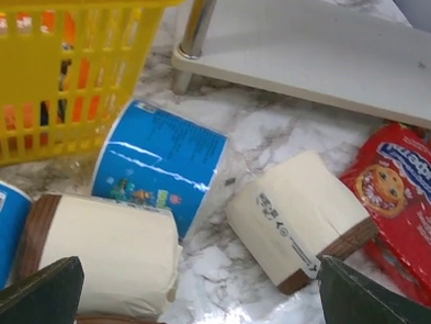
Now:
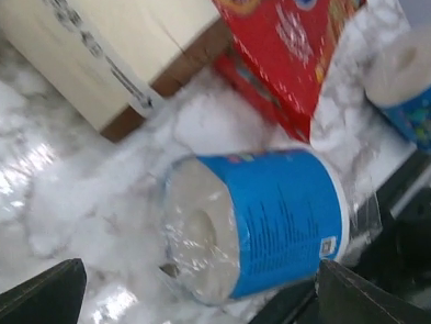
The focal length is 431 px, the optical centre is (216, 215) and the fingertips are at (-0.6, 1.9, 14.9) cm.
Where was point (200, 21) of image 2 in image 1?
[355, 219]
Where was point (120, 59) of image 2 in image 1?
[298, 239]
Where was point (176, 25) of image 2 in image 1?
[338, 221]
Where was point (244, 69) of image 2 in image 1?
[389, 256]
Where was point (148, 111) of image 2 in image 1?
[313, 273]
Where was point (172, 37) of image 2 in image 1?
[335, 228]
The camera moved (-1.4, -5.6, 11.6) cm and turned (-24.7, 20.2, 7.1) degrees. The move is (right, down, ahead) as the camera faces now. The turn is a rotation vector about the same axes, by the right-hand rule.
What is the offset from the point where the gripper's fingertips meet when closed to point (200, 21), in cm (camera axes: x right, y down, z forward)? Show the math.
In image 1: (355, 219)
Lens distortion: small, but the parallax is too slight for a reliable depth
Estimated depth ≈ 27.0 cm
Right of the camera = (x − centre x) × depth ÷ focal length = (200 − 216) × 27.0 ÷ 431 = -1.0 cm
Down from the camera = (y − centre y) × depth ÷ focal length = (21 − 215) × 27.0 ÷ 431 = -12.2 cm
Offset = (right, down, depth) − fingertips = (-1.0, -12.2, 27.0) − (-0.6, 1.9, 14.9) = (-0.4, -14.1, 12.1) cm
If I closed now, would that point be between the fingertips? no
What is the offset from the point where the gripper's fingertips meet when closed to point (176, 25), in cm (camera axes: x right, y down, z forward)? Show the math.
In image 1: (338, 221)
Lens distortion: small
With the camera's turn undone = (338, 221) rotated by (24.7, -20.2, -7.1) degrees = (172, 19)
Shift in y = 19 − 25 = -6 px, too small to triangulate
Estimated depth ≈ 25.9 cm
Right of the camera = (x − centre x) × depth ÷ focal length = (176 − 216) × 25.9 ÷ 431 = -2.4 cm
Down from the camera = (y − centre y) × depth ÷ focal length = (25 − 215) × 25.9 ÷ 431 = -11.4 cm
Offset = (right, down, depth) − fingertips = (-2.4, -11.4, 25.9) − (-0.6, 1.9, 14.9) = (-1.8, -13.3, 11.0) cm
If I closed now, would that point be between the fingertips? no
